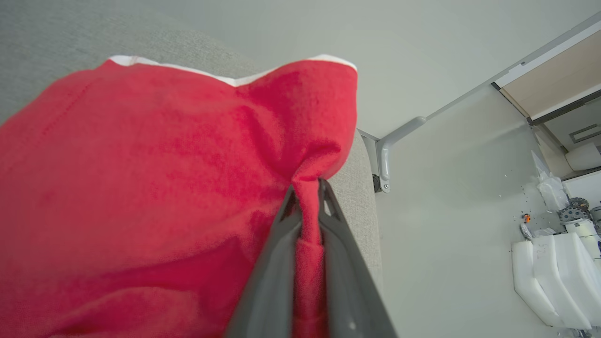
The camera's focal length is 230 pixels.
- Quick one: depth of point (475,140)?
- 165.6 cm.
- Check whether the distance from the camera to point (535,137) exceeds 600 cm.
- No.
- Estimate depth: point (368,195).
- 28.1 cm.
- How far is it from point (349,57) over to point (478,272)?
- 121.0 cm.
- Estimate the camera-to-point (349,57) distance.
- 55.6 cm.
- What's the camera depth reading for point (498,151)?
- 186.4 cm.
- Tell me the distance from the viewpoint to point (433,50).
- 53.0 cm.
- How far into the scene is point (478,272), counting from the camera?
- 109.7 cm.
